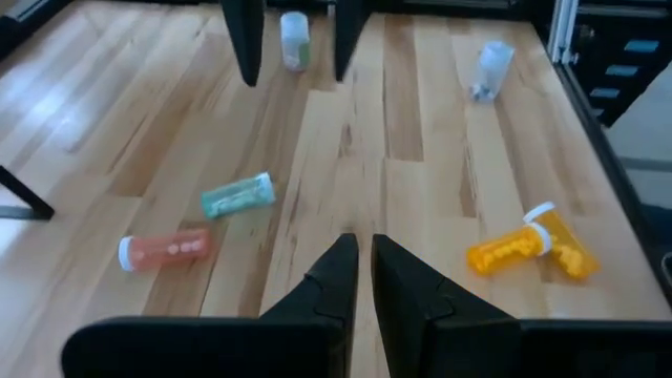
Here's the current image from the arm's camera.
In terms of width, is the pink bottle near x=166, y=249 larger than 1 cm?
yes
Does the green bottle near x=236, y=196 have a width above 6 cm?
no
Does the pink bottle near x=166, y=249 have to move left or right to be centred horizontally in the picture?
right
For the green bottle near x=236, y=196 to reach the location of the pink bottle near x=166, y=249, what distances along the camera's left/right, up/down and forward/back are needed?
4.9 cm to the left, then 4.2 cm down, then 2.6 cm back
